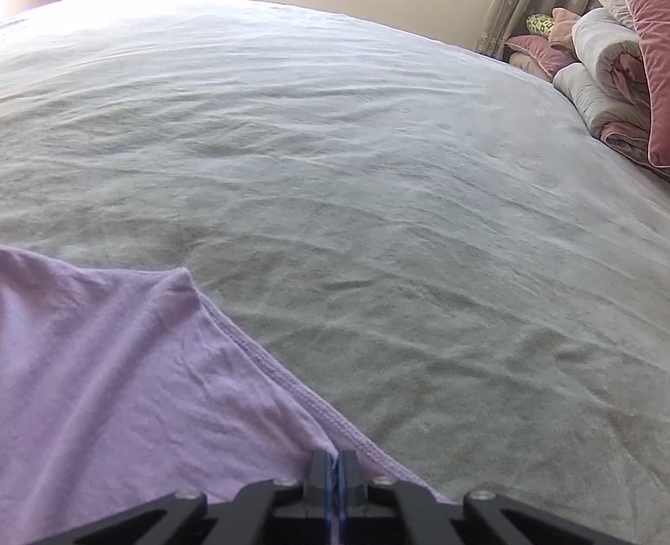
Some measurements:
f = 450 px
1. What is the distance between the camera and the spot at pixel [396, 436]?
Around 6.8 in.
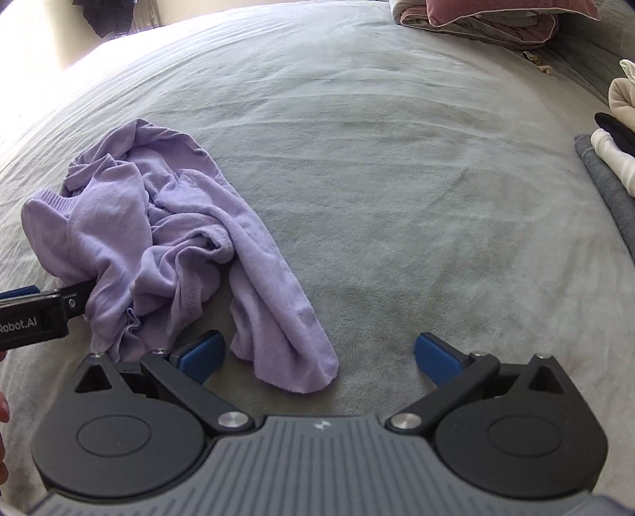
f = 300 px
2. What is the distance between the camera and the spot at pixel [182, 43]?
Around 22.0 in.
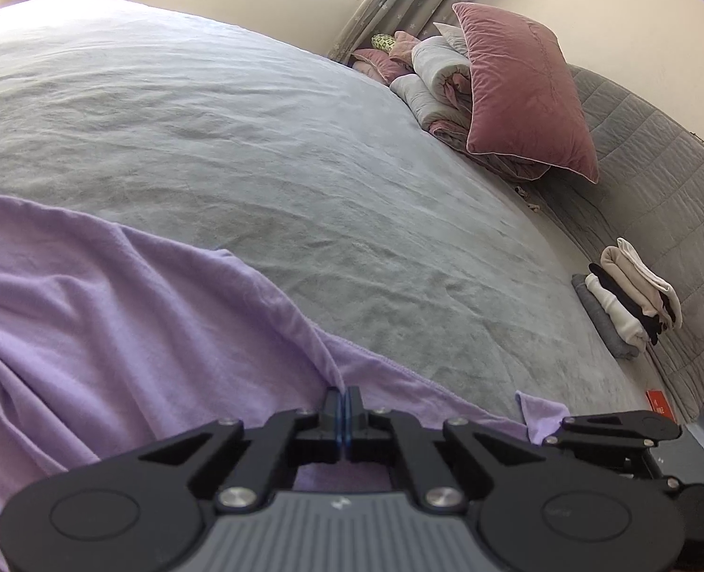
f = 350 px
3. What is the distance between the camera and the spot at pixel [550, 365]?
Around 13.0 in.
